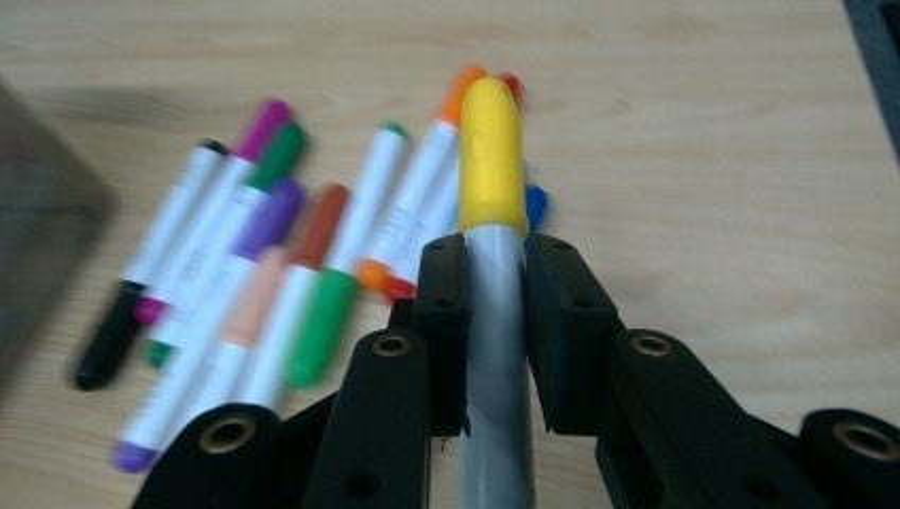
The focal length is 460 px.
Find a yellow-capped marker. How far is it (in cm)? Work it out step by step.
Location: (489, 160)
Edge pixels: (461, 155), (521, 155)
Span in the image = 521 − 461 = 60 px
True span ≈ 1.6 cm
Depth = focal length × true span / span in the image = 460 × 1.6 / 60 = 12.3 cm
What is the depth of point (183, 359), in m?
0.18
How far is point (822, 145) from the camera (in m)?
0.20
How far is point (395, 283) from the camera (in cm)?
18.7
